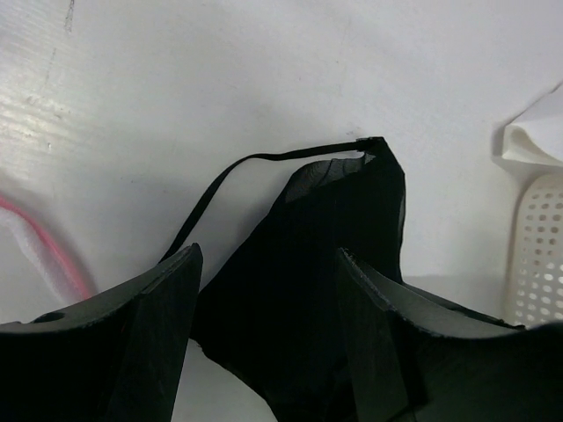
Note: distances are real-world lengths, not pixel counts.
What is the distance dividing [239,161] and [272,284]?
73mm

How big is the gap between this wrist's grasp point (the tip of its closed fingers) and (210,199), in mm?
54

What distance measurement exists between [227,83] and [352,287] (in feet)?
0.413

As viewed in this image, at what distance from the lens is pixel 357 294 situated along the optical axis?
0.110 metres

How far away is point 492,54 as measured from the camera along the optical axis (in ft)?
1.003

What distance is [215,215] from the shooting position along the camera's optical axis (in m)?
0.187

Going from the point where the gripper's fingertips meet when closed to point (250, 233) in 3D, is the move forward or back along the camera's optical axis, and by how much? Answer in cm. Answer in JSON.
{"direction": "forward", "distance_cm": 5.0}

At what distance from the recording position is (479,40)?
0.294 metres

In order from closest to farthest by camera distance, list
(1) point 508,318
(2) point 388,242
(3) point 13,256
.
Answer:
(3) point 13,256
(2) point 388,242
(1) point 508,318

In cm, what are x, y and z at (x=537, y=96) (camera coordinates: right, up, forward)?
(26.9, 12.2, 35.6)

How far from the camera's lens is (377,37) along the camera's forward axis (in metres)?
0.233

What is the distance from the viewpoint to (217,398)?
0.200 meters

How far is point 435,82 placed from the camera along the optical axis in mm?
269

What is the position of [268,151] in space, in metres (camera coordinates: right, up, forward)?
(-0.007, 0.036, 0.200)

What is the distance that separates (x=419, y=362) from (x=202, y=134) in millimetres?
151

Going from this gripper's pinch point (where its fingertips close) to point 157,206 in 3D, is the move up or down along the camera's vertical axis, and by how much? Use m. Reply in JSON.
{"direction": "up", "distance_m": 0.021}

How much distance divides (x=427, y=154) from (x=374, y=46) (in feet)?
0.312

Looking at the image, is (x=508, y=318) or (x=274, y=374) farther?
(x=508, y=318)

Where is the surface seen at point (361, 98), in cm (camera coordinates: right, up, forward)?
(5.5, 7.7, 23.2)

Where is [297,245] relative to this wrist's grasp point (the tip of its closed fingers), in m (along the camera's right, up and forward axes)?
(0.016, -0.002, 0.055)

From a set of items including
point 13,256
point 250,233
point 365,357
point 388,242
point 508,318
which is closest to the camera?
point 365,357

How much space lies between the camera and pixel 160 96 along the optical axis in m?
0.166

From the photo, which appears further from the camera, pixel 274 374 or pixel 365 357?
pixel 274 374

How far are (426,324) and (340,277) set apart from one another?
7.2cm

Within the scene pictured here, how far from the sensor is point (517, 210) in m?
0.361

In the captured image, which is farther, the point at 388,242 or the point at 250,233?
the point at 388,242

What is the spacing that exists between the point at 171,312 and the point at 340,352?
0.141 meters
